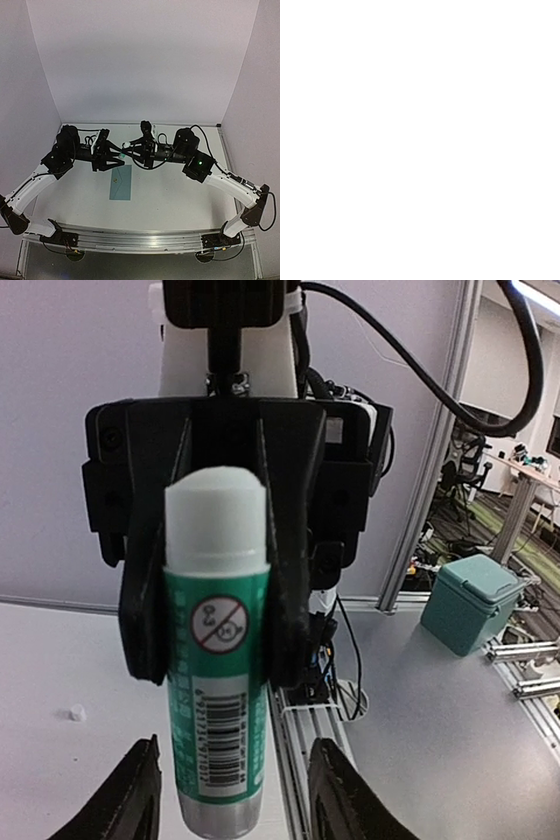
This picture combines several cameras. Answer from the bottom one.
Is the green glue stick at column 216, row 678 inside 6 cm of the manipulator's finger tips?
yes
